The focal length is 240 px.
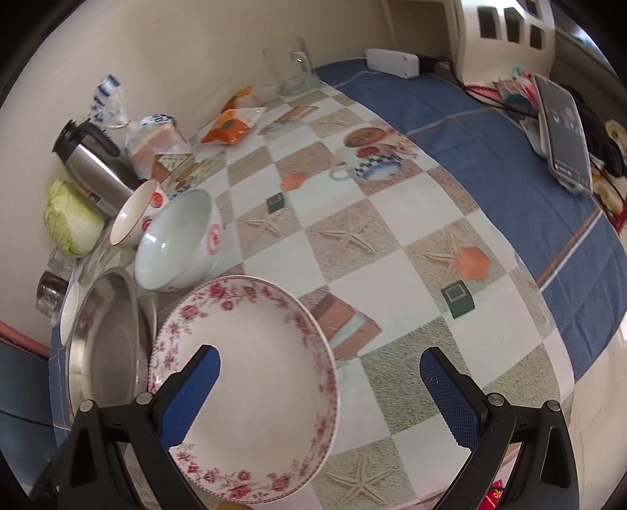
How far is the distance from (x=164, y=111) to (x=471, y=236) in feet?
2.08

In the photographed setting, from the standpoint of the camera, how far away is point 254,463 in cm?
13.9

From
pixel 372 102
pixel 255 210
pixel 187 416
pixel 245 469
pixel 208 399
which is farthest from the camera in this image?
pixel 372 102

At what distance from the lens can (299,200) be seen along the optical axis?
0.782 feet

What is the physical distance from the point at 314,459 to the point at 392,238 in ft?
0.57

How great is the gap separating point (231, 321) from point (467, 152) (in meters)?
0.30

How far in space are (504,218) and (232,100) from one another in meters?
0.51

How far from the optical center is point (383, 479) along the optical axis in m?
0.12

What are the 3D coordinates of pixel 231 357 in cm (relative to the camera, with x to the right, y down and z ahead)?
(-7.3, 6.7, 18.4)

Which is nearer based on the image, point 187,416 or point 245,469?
point 187,416

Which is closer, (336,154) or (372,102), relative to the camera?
(336,154)

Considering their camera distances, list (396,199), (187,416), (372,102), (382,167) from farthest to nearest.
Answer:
(372,102) > (382,167) > (396,199) > (187,416)

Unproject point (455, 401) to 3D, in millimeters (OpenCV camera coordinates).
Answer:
(50, 46, 69)

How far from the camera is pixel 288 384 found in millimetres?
161

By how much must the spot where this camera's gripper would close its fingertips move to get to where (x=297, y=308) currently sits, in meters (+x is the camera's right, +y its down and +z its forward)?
(-0.015, -0.015, 0.030)

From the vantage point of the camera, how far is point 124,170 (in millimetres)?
363

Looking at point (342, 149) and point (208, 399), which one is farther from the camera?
point (342, 149)

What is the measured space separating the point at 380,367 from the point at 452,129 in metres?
0.28

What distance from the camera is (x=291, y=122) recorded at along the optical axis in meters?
0.32

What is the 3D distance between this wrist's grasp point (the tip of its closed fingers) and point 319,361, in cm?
2.7

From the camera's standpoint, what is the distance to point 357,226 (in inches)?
8.00

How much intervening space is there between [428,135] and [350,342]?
0.808 ft

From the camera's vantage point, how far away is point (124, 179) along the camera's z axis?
0.37 meters

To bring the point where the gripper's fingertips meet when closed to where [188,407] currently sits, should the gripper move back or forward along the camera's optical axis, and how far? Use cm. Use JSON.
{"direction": "back", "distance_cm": 5.8}

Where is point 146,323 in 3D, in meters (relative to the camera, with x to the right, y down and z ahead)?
(-0.179, 0.049, 0.203)

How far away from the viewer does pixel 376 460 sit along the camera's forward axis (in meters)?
0.12

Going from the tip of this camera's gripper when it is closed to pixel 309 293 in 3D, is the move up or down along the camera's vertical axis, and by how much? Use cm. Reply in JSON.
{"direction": "up", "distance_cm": 2.3}
